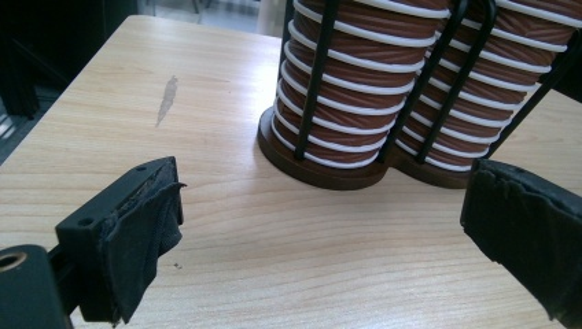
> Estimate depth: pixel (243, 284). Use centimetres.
13.8
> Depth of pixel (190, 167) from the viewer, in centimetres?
19.3
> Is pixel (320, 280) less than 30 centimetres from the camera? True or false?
true
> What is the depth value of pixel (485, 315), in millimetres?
152
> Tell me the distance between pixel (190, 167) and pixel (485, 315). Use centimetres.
18.6
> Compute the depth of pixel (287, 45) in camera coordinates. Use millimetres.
195
